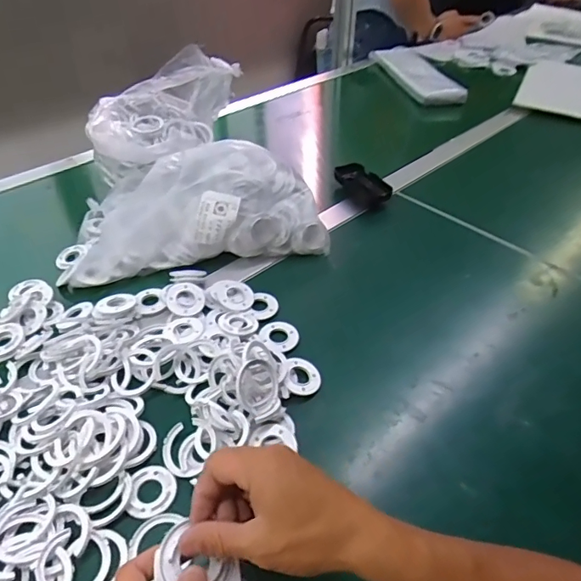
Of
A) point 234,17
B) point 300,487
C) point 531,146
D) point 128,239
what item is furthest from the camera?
point 234,17

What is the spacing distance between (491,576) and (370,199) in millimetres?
549

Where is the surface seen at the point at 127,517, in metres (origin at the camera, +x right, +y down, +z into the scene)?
(-0.135, 0.188, 0.395)

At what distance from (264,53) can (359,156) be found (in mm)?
1049

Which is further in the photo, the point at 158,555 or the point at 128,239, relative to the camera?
the point at 128,239

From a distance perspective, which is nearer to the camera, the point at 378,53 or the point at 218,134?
the point at 378,53

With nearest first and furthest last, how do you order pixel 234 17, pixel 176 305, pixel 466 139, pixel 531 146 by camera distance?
1. pixel 176 305
2. pixel 531 146
3. pixel 466 139
4. pixel 234 17

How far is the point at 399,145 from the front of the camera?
1.472 metres

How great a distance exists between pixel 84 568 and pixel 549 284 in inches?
23.38

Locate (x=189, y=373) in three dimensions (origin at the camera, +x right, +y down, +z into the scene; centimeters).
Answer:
(-10.5, 8.7, 50.0)

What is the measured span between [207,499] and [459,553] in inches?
6.65

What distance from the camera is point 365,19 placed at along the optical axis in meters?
1.311

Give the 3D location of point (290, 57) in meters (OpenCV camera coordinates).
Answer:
(0.002, -1.095, 2.242)

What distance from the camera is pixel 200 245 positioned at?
60.9cm

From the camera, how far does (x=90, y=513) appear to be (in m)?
0.393

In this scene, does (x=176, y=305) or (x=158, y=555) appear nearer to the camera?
(x=158, y=555)

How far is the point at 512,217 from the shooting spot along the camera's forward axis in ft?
3.995

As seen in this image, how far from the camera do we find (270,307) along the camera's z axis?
574 millimetres

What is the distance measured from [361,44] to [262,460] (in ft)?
4.397

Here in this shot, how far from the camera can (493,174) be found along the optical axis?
47.61 inches

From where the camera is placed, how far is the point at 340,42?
48.41 inches

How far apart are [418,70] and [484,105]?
1.007 feet

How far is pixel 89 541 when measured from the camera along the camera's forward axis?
37.5 cm
